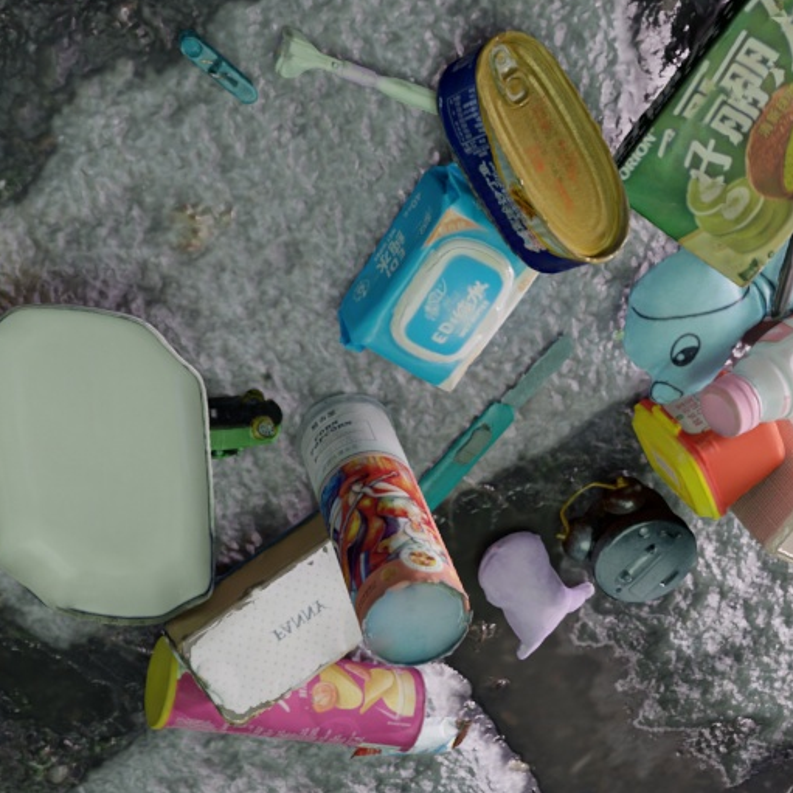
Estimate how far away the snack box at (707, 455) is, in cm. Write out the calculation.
Opposite edges: (638, 441), (784, 441)
Actual span parallel to the image plane ≈ 10.6 cm
Span in the image = 784 − 638 = 146 px
Focal length ≈ 1420 px
Distance = focal length × actual span / span in the image = 1420 × 10.6 / 146 = 103.1 cm
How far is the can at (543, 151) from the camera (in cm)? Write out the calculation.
Opposite edges: (475, 49), (599, 262)
Actual span parallel to the image plane ≈ 15.0 cm
Span in the image = √((599 − 475)² + (262 − 49)²) = 246 px
Distance = focal length × actual span / span in the image = 1420 × 15.0 / 246 = 86.6 cm
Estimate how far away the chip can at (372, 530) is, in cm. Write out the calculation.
Opposite edges: (339, 394), (429, 661)
Actual span parallel to the image plane ≈ 18.5 cm
Span in the image = √((429 − 339)² + (661 − 394)²) = 282 px
Distance = focal length × actual span / span in the image = 1420 × 18.5 / 282 = 93.2 cm
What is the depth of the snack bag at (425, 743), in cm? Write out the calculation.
Opposite edges: (356, 747), (467, 735)
Actual span parallel to the image plane ≈ 9.4 cm
Span in the image = √((467 − 356)² + (747 − 735)²) = 112 px
Distance = focal length × actual span / span in the image = 1420 × 9.4 / 112 = 119.2 cm
